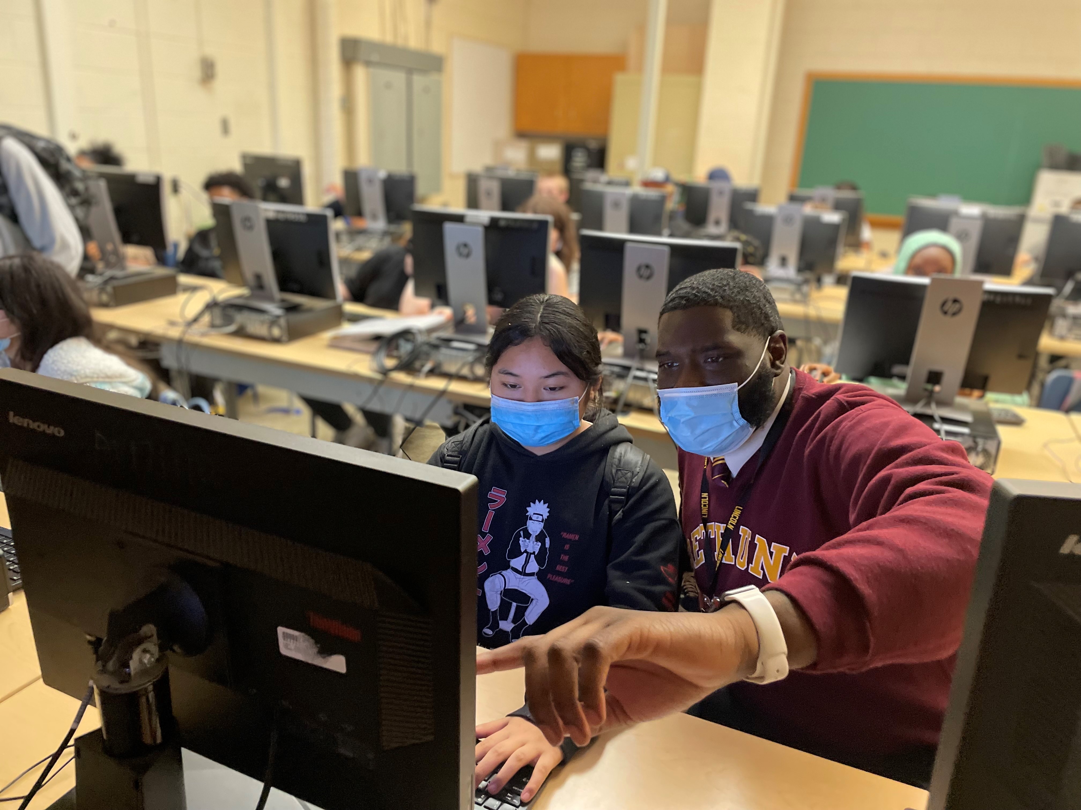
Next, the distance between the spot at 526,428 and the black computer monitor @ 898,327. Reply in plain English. From the spot at 526,428 to the black computer monitor @ 898,327 it is 1.4 m.
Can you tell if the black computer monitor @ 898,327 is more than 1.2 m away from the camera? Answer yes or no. Yes
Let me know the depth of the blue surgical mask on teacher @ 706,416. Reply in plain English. The camera depth at the blue surgical mask on teacher @ 706,416 is 1.6 m.
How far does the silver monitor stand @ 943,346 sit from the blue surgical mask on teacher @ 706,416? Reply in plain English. The distance from the blue surgical mask on teacher @ 706,416 to the silver monitor stand @ 943,346 is 1.3 m.
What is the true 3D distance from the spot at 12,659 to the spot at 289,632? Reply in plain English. The direct distance between the spot at 12,659 and the spot at 289,632 works out to 0.7 m.
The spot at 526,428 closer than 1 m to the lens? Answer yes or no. No
